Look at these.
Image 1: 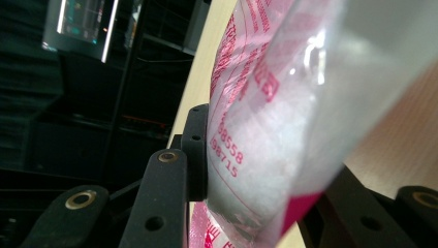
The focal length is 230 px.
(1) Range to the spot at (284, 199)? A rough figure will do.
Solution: 6 cm
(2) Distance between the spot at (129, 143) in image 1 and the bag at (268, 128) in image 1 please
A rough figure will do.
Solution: 152 cm
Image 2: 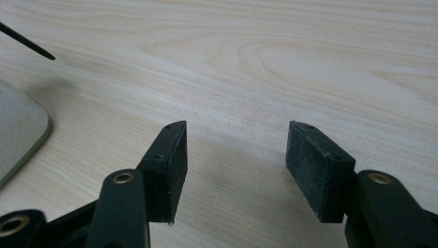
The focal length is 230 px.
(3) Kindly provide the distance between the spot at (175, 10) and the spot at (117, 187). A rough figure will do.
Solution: 16 cm
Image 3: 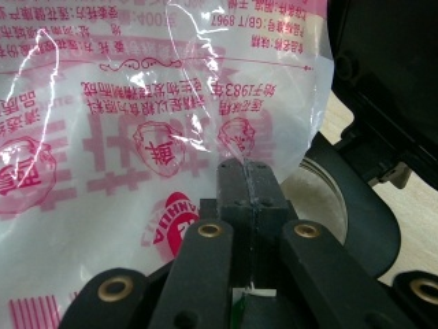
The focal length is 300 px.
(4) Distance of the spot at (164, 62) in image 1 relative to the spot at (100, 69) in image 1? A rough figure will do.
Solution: 59 cm
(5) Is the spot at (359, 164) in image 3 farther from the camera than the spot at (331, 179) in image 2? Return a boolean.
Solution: True
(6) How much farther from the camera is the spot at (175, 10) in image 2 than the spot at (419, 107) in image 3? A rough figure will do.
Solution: 9 cm
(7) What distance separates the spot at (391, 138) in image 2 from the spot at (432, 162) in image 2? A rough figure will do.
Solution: 2 cm
